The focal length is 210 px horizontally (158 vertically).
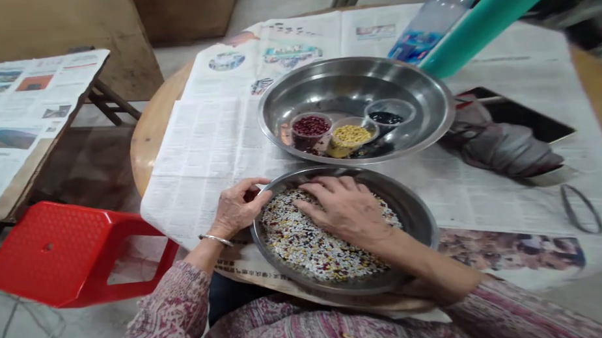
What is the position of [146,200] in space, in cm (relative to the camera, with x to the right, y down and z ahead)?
(-29.2, 7.4, 33.5)

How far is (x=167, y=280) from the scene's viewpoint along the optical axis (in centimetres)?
20.5

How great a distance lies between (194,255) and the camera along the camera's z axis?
0.802 feet

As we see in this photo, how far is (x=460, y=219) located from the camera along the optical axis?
0.428m

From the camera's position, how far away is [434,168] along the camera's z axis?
0.476 m

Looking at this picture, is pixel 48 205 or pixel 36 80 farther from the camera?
pixel 36 80

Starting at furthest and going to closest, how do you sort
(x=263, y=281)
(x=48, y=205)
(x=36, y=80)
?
(x=36, y=80) → (x=48, y=205) → (x=263, y=281)

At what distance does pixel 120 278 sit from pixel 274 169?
0.955m

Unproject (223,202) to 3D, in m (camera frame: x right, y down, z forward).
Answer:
(-0.113, 0.065, 0.304)

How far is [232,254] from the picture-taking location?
1.019 ft

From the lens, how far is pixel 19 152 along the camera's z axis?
38.8cm

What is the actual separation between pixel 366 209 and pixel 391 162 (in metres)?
0.166

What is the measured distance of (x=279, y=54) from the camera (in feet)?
1.950

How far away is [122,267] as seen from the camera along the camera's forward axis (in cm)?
63.1

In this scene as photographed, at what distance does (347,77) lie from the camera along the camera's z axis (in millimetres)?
432

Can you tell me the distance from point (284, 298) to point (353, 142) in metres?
0.360

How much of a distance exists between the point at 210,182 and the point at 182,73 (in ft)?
1.438

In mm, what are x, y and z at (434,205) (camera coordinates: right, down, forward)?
(197, 84, 434)

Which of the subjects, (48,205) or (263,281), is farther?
(48,205)

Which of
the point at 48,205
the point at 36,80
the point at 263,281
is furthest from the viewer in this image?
the point at 36,80

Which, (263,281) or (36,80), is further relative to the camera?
(36,80)

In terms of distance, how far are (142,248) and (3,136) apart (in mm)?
749

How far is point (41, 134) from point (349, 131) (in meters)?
0.850
